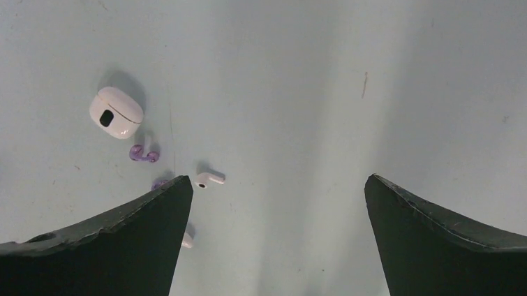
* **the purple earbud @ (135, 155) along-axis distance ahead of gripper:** 12 cm
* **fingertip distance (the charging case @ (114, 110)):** 24 cm
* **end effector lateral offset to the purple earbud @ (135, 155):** Left: 16 cm
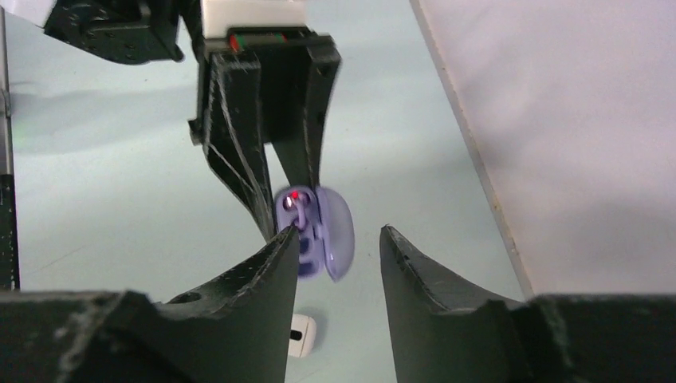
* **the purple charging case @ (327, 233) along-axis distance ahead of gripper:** 3 cm
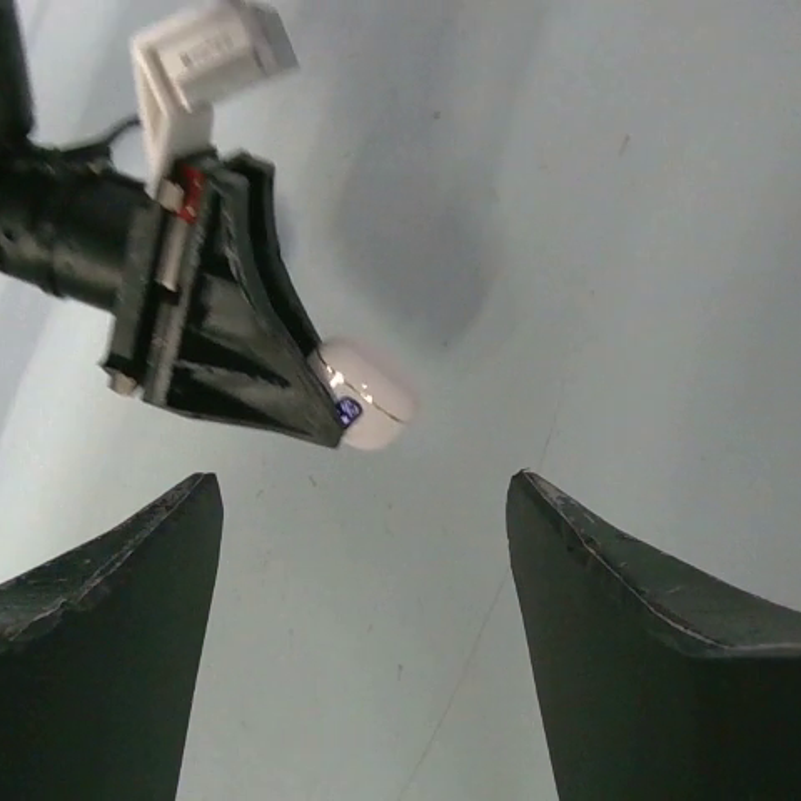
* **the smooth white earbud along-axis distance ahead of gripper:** 12 cm
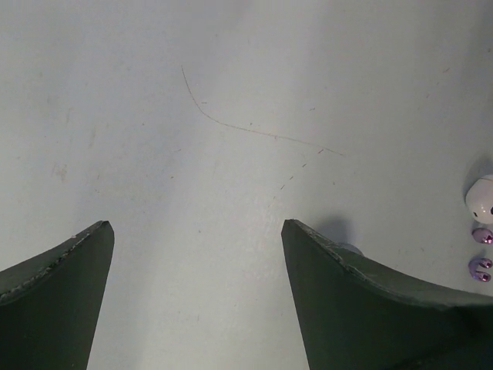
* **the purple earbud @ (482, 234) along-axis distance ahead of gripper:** 12 cm
